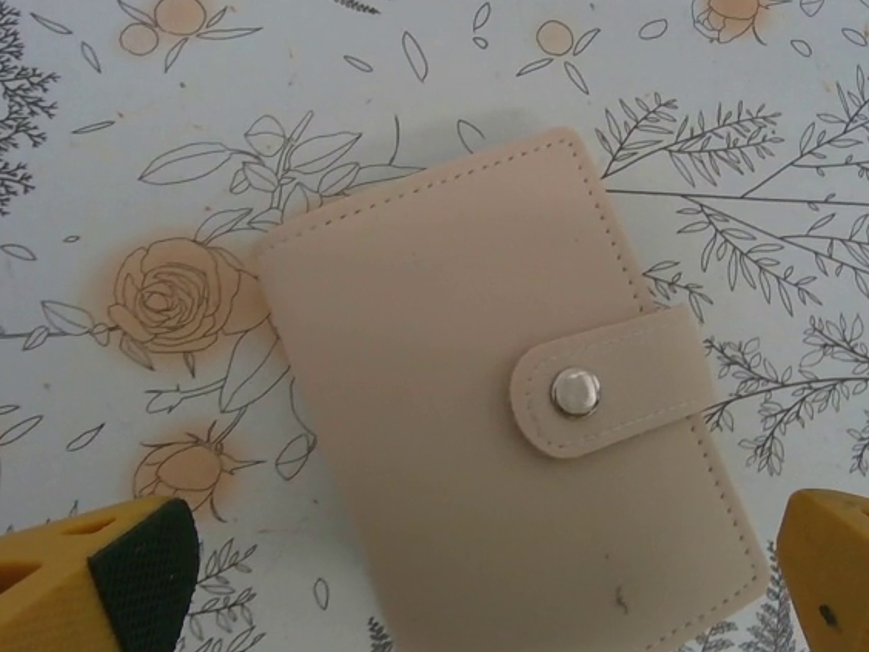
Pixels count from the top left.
**The tan card holder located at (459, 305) — how much sideways and how much up or down to line up? Use cm.**
0.5 centimetres left and 2.0 centimetres up

**Forward distance along the gripper's axis, fingertips to the silver snap? Use cm.**
approx. 2.4 centimetres

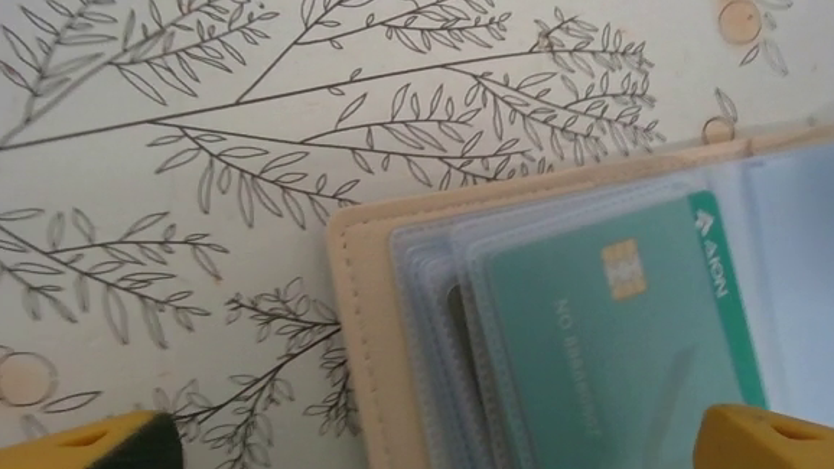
**The tan cover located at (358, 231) — how much sideways and how much up or down to line up? Use cm.**
1.5 centimetres left and 2.2 centimetres up

**Forward distance along the gripper's axis, fingertips to the tan cover? Use cm.**
approx. 3.1 centimetres

